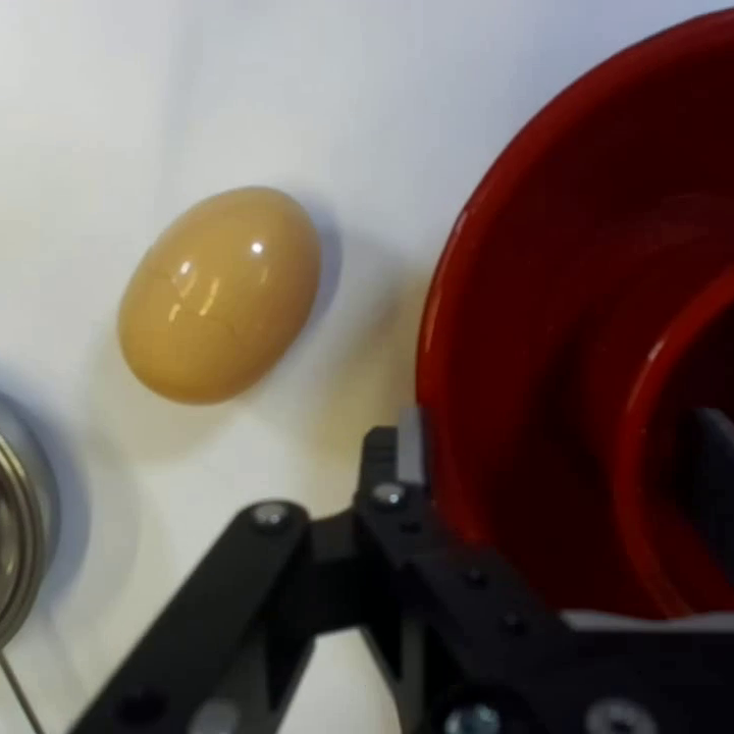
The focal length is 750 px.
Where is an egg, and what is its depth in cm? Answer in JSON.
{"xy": [222, 286], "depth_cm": 18.5}
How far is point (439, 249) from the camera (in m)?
0.220
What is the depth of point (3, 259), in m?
0.225
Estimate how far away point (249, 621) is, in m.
0.094
